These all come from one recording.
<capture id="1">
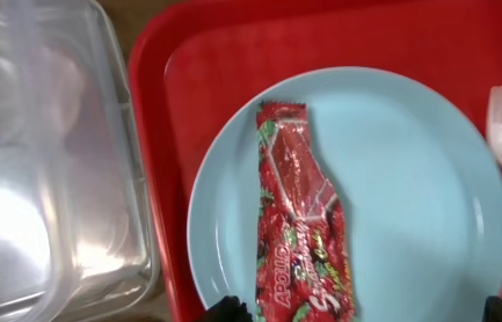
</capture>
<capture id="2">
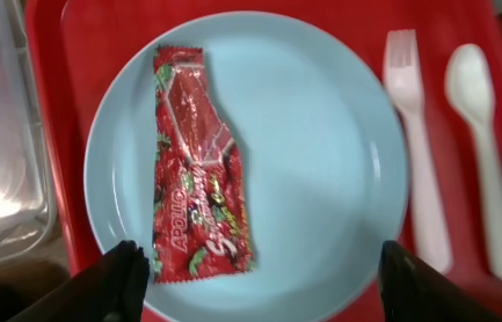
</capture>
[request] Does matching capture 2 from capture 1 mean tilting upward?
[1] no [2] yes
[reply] 1
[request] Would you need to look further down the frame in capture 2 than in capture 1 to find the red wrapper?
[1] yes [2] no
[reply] 2
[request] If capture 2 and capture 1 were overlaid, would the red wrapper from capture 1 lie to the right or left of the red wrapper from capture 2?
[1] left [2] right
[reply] 2
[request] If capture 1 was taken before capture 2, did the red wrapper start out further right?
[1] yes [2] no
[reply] 1
